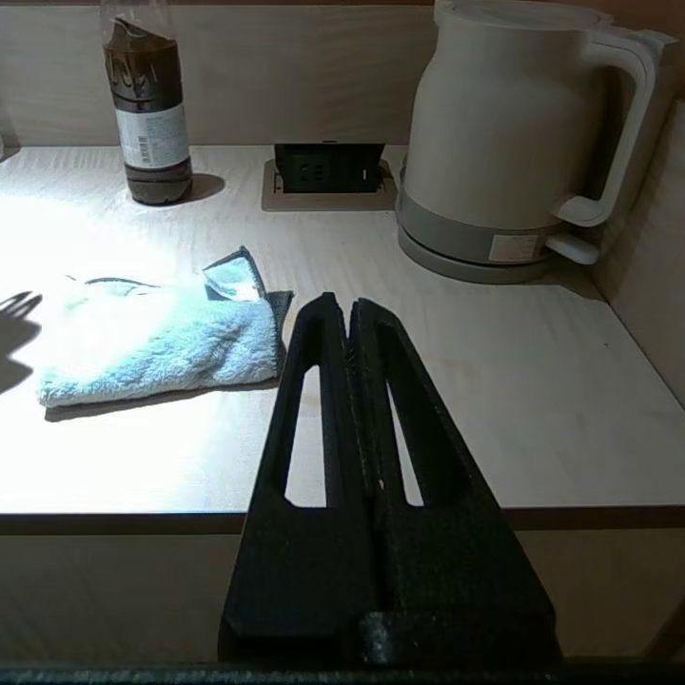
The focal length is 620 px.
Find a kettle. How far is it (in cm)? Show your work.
Pixel: (510, 96)
Edges: (412, 122), (644, 166)
Apparent size = √((644 - 412)² + (166 - 122)²) = 236 px
Actual size ≈ 16.9 cm
Depth = focal length × actual size / apparent size = 620 × 16.9 / 236 = 44.4 cm
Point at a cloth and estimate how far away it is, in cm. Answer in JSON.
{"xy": [146, 339], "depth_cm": 39.0}
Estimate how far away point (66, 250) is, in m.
0.54
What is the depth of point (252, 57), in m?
0.67
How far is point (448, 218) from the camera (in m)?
0.48
